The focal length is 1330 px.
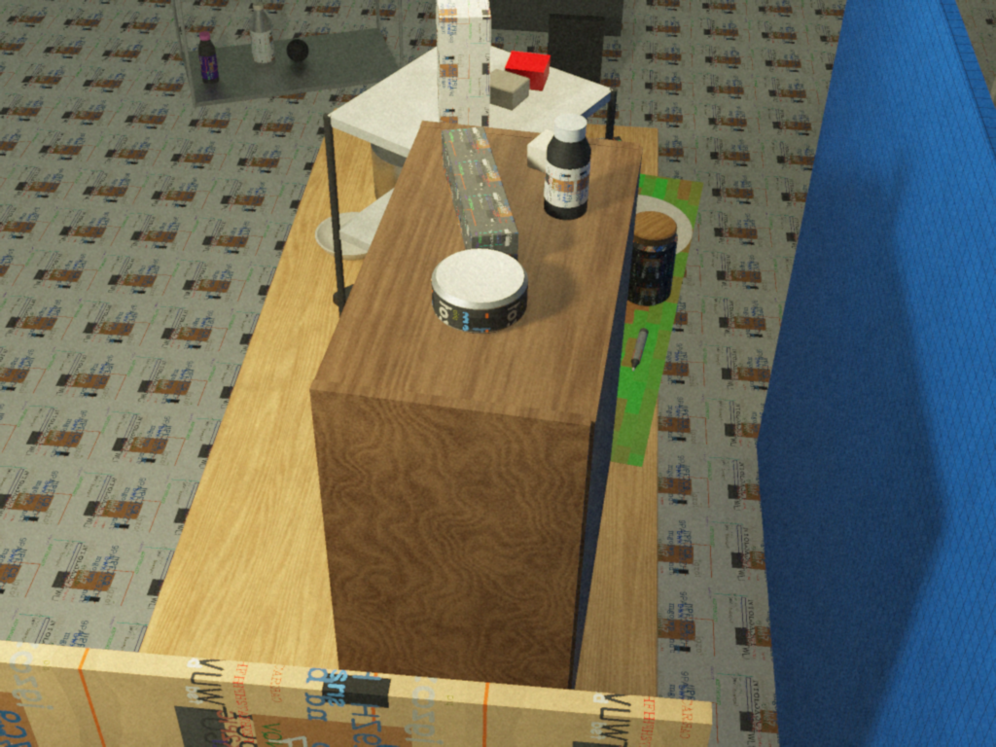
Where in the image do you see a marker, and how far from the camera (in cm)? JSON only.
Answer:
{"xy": [639, 347], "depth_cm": 184.2}

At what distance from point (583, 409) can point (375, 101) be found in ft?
2.350

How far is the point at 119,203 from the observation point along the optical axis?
11.230 ft

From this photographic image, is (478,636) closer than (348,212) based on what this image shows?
Yes

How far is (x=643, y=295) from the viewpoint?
1.912 meters

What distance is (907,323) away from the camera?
158.4cm

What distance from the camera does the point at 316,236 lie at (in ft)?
6.548

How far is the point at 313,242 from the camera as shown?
2037 mm

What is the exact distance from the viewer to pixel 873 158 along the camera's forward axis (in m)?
1.842

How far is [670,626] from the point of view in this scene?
243.6cm

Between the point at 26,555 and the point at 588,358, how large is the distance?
1744 mm

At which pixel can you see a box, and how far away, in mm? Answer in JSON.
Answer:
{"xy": [463, 61], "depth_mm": 1505}

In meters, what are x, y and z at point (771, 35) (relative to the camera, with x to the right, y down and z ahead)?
(0.860, -1.062, 4.174)

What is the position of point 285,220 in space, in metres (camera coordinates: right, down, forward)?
(-0.541, -0.390, 3.380)

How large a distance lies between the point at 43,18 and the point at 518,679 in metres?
3.506

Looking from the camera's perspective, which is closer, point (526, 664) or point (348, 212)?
point (526, 664)

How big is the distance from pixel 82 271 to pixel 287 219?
521mm

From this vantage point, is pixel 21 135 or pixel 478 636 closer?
pixel 478 636

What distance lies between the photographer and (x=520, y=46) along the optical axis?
13.434 feet
